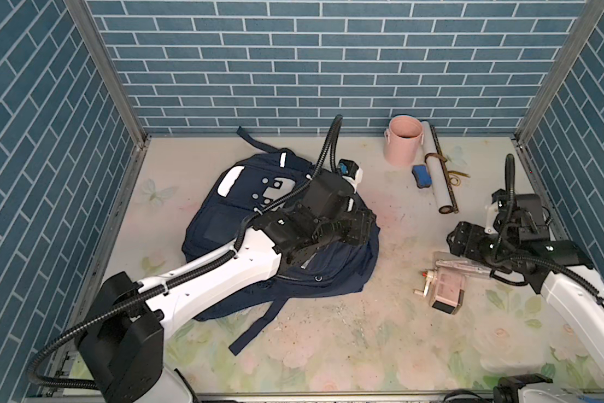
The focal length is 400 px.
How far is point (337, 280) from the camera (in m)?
0.878
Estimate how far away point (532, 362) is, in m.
0.833
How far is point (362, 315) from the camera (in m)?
0.888
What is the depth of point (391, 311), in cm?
89.8
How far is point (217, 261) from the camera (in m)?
0.498
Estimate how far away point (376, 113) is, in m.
1.216
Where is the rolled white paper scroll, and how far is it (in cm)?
(437, 169), 112.9 cm
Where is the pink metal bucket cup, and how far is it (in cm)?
(404, 136), 109.1 cm
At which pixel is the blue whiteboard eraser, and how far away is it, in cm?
(423, 179), 112.2 cm
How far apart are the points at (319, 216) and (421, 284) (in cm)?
46.0
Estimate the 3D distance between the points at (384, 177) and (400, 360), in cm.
48.6
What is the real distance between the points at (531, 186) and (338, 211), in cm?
76.9
